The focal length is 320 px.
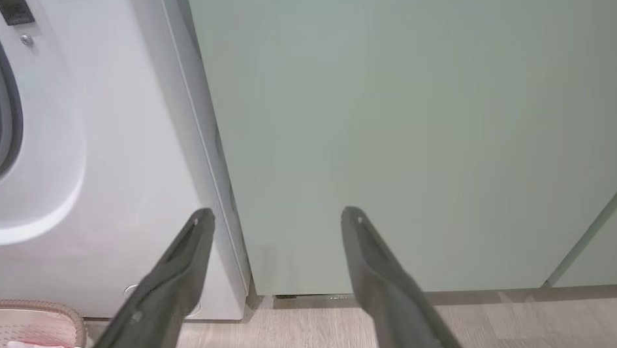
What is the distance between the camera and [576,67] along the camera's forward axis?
0.27m

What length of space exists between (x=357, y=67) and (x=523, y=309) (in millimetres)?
530

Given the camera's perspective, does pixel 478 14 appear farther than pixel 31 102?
No

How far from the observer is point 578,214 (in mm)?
383

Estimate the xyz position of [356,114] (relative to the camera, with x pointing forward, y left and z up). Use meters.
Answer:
(0.284, -0.041, 0.051)

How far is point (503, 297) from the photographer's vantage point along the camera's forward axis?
564mm

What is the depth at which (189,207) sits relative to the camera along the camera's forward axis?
1.073 ft

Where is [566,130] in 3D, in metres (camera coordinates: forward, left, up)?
(0.308, -0.233, 0.039)

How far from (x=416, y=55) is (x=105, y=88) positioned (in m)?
0.24

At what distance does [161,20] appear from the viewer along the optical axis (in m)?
0.23

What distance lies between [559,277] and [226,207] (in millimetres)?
472

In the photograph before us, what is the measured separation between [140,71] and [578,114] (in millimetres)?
370

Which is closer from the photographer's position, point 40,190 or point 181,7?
point 181,7

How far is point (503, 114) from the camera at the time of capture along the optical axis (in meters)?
0.29

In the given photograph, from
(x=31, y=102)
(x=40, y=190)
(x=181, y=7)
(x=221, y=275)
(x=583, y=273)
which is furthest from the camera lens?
(x=583, y=273)

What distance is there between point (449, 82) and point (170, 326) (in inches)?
10.72

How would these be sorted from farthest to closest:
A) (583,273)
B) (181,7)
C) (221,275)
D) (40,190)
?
(583,273), (221,275), (40,190), (181,7)

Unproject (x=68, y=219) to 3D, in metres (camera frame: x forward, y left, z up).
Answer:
(0.331, 0.271, -0.051)

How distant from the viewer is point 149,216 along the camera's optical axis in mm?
334

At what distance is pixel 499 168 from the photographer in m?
0.33

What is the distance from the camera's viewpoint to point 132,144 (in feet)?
0.90

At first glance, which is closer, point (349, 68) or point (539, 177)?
point (349, 68)

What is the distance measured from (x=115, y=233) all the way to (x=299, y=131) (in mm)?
248
